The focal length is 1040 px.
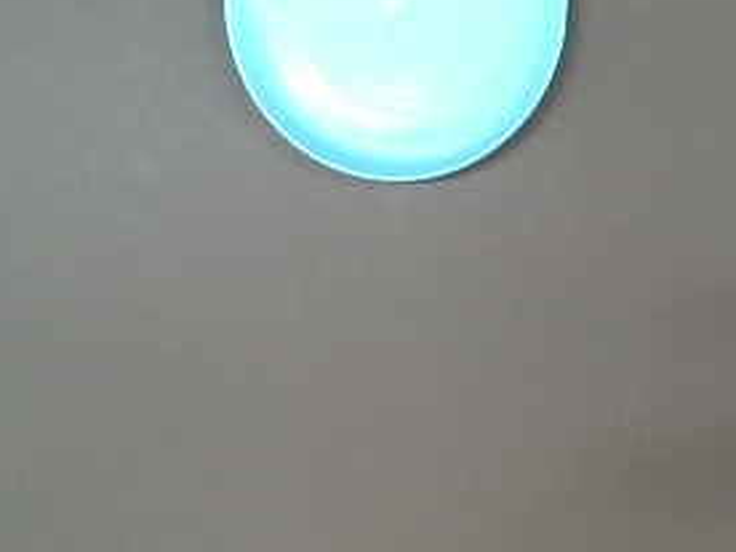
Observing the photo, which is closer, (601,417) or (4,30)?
(601,417)

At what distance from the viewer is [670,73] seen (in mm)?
568

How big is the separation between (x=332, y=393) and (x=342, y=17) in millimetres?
212

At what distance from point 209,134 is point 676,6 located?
0.270m

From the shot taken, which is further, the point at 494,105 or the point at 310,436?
the point at 310,436

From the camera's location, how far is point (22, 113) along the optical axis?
25.03 inches

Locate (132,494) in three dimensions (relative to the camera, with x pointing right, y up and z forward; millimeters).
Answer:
(-143, -135, 647)

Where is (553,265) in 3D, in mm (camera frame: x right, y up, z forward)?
(107, 6, 590)

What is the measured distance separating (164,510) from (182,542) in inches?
0.90

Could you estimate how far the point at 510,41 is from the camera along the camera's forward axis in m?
0.574

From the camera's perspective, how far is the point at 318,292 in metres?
0.615

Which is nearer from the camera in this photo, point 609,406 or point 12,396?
point 609,406

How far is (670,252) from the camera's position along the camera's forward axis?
0.577m

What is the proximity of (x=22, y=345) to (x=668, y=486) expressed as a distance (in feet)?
1.296

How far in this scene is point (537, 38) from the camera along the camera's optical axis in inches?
22.38

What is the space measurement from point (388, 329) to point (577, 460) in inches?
5.35

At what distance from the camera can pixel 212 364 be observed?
630 millimetres

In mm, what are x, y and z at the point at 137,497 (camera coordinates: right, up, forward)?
(-140, -137, 647)

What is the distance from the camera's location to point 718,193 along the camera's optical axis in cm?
56.9

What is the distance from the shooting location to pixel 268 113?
23.31 inches

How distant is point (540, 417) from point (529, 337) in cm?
4.8
